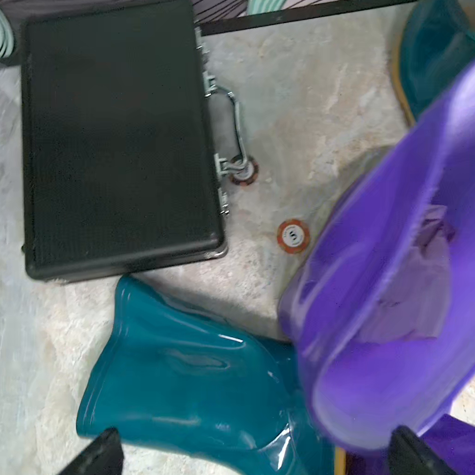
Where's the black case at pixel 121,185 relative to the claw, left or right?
left
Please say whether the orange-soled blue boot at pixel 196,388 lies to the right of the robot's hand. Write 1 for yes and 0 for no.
0
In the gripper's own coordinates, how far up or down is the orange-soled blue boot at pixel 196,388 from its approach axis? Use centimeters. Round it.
down 17 centimeters
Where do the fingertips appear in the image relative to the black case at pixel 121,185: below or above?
below
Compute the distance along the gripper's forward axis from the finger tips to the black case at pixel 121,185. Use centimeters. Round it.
27 centimeters
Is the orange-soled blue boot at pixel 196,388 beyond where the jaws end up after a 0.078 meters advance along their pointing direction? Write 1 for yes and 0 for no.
1
